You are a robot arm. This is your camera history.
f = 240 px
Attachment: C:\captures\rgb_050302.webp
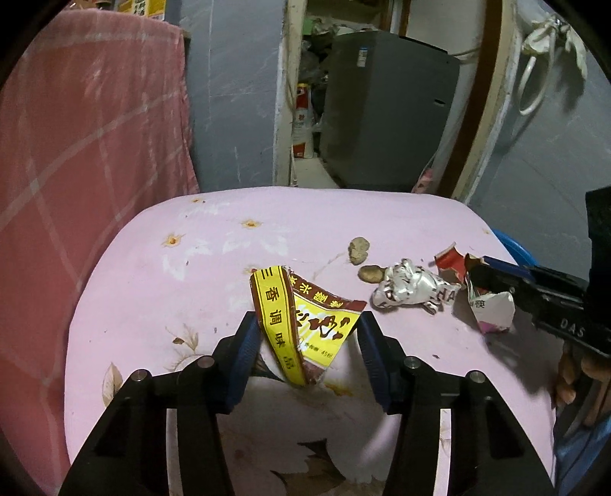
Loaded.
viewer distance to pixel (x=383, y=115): 0.838 meters.
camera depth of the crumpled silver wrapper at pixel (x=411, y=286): 0.147 meters.
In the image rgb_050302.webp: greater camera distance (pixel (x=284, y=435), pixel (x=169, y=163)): Pixel (x=169, y=163).
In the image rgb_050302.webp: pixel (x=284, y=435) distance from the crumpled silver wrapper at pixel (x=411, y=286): 0.120 meters.
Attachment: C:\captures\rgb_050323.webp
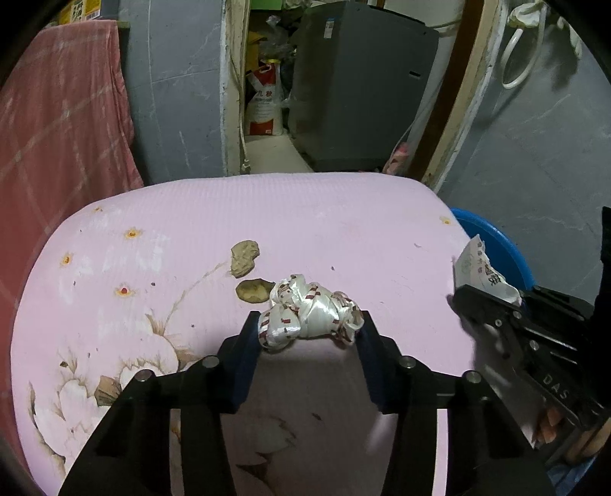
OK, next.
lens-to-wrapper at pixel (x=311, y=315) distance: 0.107 meters.
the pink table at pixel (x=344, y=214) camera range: 0.188 meters.
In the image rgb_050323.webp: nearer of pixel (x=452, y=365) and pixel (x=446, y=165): Pixel (x=452, y=365).
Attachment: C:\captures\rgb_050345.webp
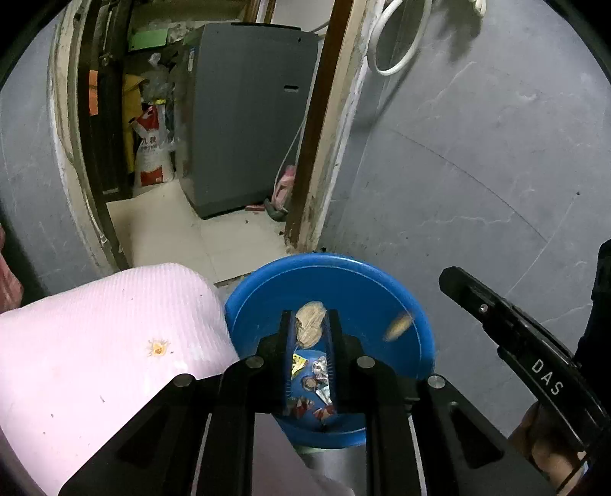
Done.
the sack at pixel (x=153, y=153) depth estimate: 1.035 meters.
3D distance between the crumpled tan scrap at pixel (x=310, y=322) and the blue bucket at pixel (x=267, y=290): 0.226 meters.
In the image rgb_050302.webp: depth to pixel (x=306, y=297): 0.128 meters.
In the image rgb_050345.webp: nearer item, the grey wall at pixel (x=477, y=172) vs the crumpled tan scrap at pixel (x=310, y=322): The crumpled tan scrap.
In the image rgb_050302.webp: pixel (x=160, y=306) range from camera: 0.131 meters.
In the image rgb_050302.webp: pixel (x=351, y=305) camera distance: 0.126 meters.
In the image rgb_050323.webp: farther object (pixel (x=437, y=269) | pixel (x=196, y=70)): Pixel (x=196, y=70).
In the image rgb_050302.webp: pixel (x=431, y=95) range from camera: 0.779 meters.
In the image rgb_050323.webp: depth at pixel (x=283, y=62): 1.043 meters.
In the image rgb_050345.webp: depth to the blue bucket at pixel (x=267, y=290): 0.337 meters.
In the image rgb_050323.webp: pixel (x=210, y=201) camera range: 0.181 meters.
